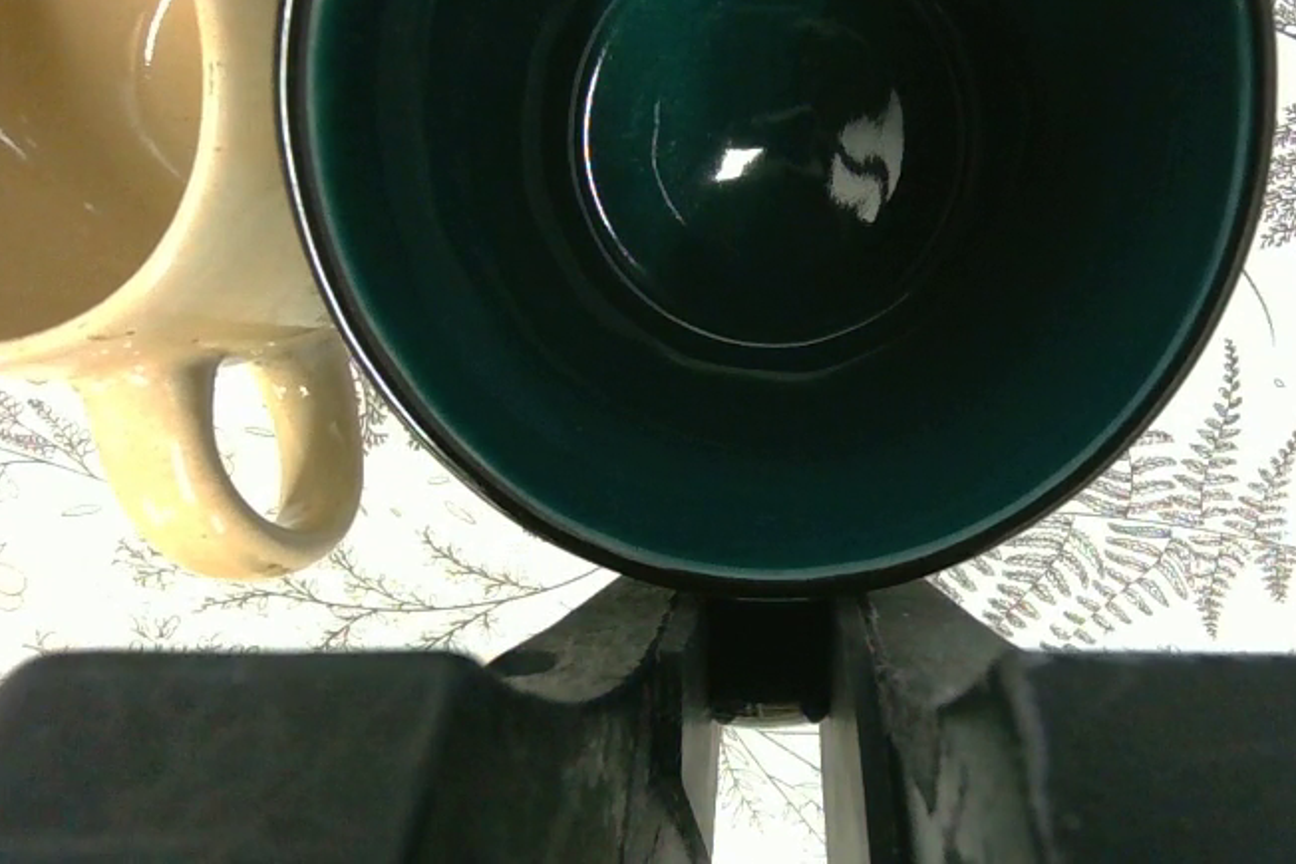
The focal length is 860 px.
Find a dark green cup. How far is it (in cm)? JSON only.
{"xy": [776, 183], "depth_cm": 15.3}
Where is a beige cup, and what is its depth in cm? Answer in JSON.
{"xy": [120, 14], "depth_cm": 18.2}
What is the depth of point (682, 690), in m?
0.07
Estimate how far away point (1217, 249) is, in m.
0.09
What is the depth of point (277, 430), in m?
0.17
